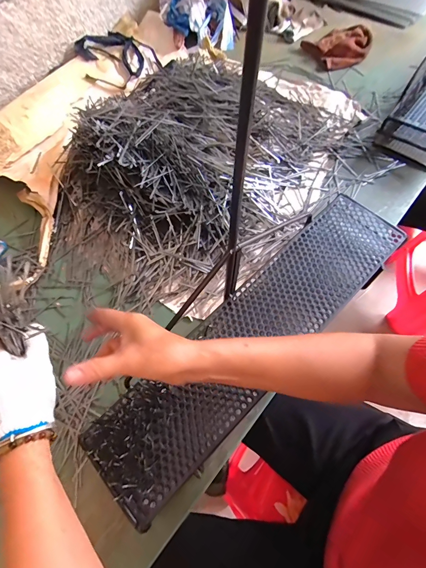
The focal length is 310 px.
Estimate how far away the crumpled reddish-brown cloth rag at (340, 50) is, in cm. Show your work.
Opposite edges: (307, 54), (370, 32)
Real size ≈ 20.0 cm
Size in pixels = √((370 - 307)² + (54 - 32)²) = 67 px
Distance from the camera = focal length × real size / size in pixels = 310 × 20.0 / 67 = 92.5 cm
